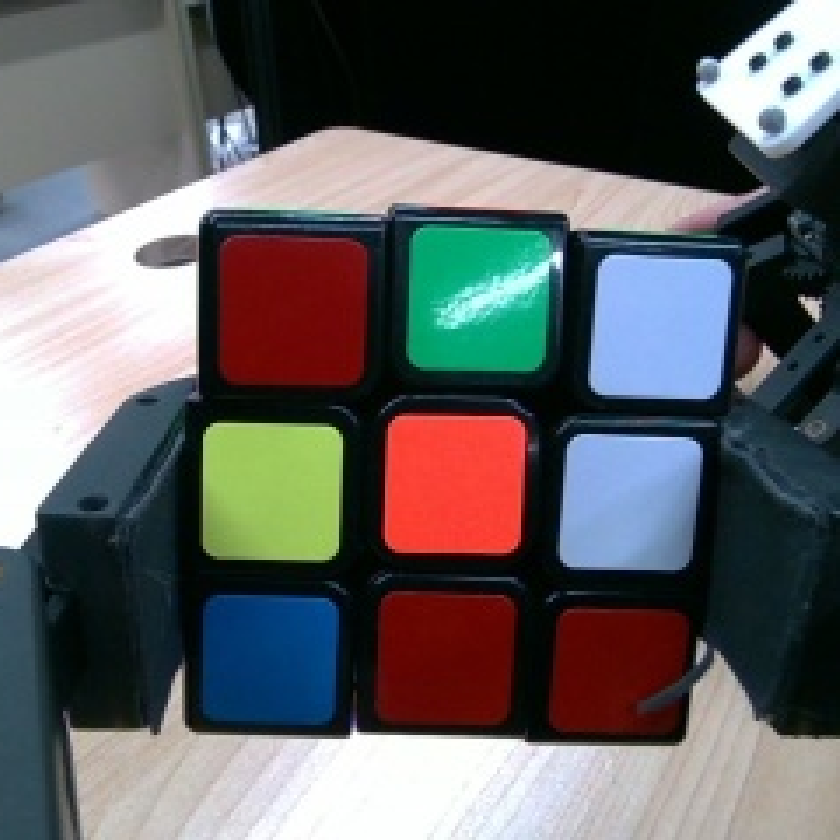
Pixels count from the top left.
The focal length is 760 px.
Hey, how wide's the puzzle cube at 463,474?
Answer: Approximately 5.9 cm.
